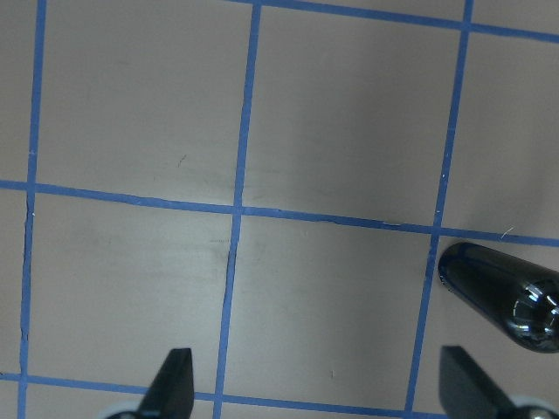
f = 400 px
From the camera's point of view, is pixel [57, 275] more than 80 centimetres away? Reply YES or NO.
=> NO.
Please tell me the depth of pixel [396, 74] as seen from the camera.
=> Depth: 47.0 centimetres.
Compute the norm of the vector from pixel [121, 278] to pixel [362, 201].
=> roughly 30.5 centimetres
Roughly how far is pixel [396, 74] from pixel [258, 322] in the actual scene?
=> About 34.0 centimetres, straight-line.
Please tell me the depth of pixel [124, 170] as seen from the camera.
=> Around 47.3 centimetres.
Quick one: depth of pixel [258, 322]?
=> That's 49.8 centimetres.
